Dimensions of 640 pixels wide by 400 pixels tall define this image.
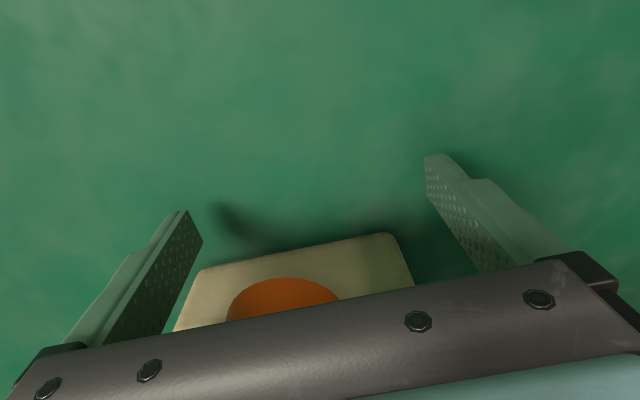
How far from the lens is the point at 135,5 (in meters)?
0.131

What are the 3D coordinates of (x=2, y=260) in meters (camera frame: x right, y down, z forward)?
(-0.184, 0.035, 0.188)

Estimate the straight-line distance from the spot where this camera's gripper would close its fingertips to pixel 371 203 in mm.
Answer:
44

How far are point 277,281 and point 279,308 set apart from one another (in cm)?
1.4

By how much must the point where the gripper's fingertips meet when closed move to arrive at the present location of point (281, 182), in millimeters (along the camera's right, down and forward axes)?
(-14, -10, 19)

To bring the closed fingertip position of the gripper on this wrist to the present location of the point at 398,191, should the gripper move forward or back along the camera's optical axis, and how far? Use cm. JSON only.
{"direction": "forward", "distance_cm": 2.4}

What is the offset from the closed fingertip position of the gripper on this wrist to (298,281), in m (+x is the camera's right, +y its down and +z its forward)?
(-0.003, 0.031, -0.025)

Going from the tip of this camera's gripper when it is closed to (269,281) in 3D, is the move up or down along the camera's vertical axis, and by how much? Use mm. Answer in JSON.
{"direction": "down", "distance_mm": 31}

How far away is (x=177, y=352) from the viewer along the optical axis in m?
0.063

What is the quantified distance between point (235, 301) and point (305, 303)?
0.031 metres

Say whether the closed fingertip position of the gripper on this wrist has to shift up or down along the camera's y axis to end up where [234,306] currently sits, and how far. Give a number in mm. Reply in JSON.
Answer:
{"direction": "down", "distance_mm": 41}

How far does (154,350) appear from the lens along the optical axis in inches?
2.54

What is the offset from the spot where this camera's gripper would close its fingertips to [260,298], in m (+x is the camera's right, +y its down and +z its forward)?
(-0.016, 0.036, -0.032)

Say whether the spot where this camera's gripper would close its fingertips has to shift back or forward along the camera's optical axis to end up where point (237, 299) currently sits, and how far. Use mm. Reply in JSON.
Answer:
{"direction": "back", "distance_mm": 23}

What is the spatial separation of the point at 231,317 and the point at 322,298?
0.035 m

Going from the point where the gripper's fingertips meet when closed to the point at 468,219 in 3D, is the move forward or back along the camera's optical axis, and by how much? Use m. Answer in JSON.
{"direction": "back", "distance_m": 0.048}

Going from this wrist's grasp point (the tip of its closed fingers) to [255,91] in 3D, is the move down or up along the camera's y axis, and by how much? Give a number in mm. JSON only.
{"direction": "up", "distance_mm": 51}

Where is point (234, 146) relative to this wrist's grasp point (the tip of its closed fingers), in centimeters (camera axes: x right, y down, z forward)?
(-3.7, -2.7, 0.8)

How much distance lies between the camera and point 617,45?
14.6cm

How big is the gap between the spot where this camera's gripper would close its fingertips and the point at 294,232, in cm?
4.0
